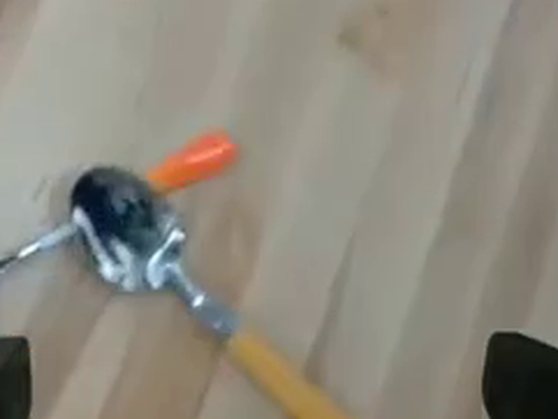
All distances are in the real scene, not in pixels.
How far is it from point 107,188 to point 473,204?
20.8cm

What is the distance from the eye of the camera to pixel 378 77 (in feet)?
1.249

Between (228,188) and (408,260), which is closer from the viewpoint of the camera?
(228,188)

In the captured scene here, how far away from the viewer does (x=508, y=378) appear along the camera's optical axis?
10.4 centimetres

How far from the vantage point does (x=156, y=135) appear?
1.055 ft

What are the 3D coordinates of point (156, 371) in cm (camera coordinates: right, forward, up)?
(-5.3, 31.8, -7.0)

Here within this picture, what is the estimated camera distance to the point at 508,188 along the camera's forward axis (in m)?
0.421

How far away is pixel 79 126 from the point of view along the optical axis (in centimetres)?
30.5

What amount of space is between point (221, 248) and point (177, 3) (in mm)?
110

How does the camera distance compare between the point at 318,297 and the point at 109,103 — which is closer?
the point at 109,103

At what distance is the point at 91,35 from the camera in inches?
12.15

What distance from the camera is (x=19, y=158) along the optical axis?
0.293 m

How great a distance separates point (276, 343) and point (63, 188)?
0.398 feet

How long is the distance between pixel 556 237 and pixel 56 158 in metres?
0.284

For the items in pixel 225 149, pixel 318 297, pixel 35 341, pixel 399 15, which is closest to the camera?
pixel 35 341

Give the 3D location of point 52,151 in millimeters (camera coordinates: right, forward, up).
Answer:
(-93, 299, 24)

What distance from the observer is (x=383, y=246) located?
0.379 meters

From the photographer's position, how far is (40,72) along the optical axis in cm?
29.8

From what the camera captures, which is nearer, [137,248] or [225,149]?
[137,248]

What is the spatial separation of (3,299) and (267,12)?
175 mm

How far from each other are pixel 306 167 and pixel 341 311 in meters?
0.071

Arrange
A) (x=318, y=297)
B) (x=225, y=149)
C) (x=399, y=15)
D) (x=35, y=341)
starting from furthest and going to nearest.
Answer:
(x=399, y=15)
(x=318, y=297)
(x=225, y=149)
(x=35, y=341)

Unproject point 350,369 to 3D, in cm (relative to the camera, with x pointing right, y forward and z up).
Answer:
(3.4, 36.7, -7.7)
